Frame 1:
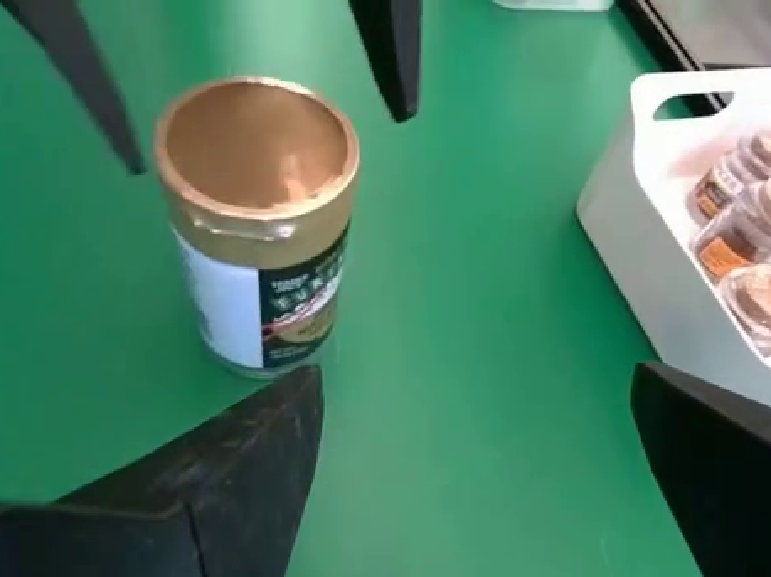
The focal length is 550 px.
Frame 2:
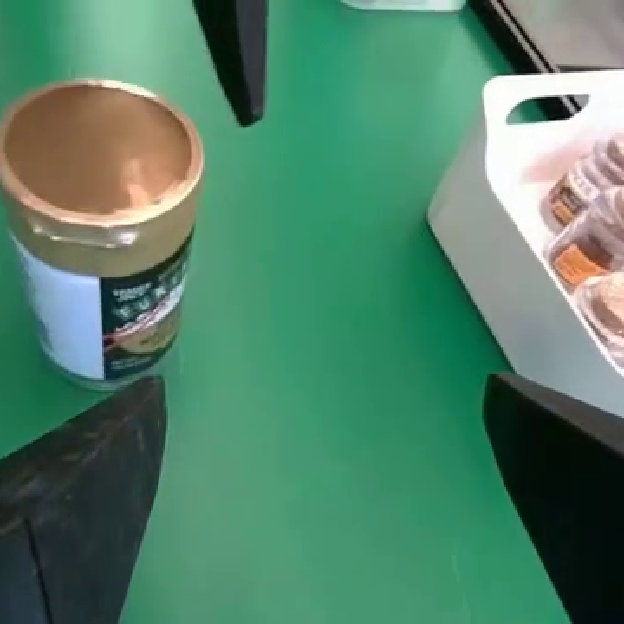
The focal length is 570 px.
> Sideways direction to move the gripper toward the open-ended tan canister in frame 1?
left
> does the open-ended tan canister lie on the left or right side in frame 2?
left
